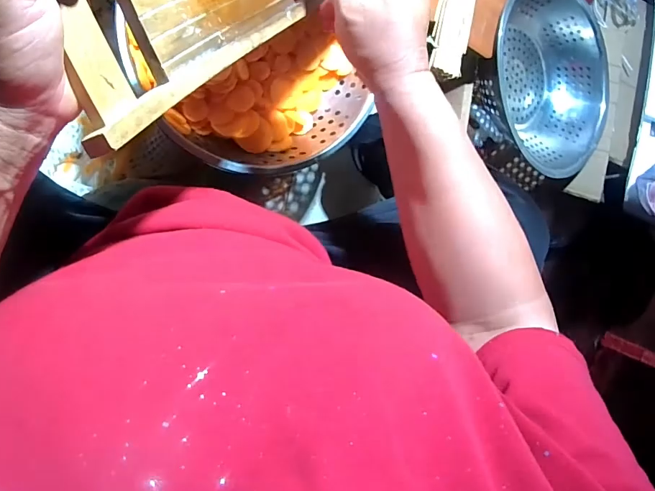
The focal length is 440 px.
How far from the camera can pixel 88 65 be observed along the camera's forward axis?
0.549ft

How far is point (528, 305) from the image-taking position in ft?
0.986

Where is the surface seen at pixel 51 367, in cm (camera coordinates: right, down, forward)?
(-11.1, 5.3, 15.1)

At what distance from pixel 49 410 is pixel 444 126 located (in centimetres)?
28.1

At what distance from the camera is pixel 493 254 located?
11.67 inches

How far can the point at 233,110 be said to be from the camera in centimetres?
47.7

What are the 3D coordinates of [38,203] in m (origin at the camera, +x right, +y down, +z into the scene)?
(-0.198, -0.026, 0.258)

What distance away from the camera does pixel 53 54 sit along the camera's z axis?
138mm

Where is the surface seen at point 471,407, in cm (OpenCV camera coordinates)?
(6.7, 7.6, 18.9)

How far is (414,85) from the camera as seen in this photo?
290 mm

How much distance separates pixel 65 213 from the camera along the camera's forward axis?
10.82 inches

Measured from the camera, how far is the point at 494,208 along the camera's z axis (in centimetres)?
29.8

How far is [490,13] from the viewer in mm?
582
